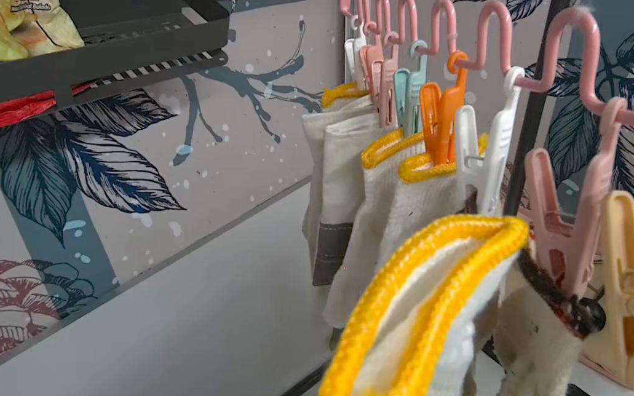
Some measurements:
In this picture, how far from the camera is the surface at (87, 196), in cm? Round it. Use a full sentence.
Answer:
The surface at (87, 196) lies at roughly 65 cm from the camera.
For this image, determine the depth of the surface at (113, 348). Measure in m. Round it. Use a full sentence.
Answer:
The z-distance from the camera to the surface at (113, 348) is 0.59 m.
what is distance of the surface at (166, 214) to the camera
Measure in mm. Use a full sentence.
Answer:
Along the camera's viewing axis, the surface at (166, 214) is 751 mm out.
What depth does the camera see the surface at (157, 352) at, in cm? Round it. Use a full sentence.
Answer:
The surface at (157, 352) is at a depth of 59 cm.
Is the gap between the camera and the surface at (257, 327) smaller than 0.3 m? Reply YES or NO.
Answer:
NO
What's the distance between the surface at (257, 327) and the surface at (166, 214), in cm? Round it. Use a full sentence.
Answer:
The actual distance between the surface at (257, 327) and the surface at (166, 214) is close to 27 cm.
